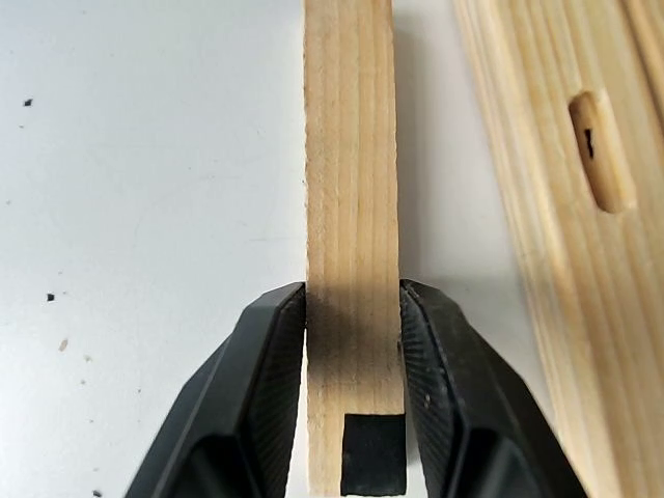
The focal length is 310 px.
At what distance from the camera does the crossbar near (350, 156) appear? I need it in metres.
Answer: 0.098
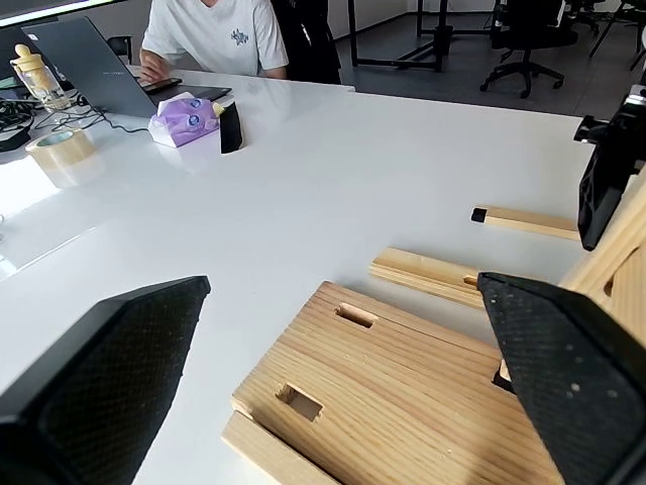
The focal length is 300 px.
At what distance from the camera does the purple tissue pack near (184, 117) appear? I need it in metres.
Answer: 0.636
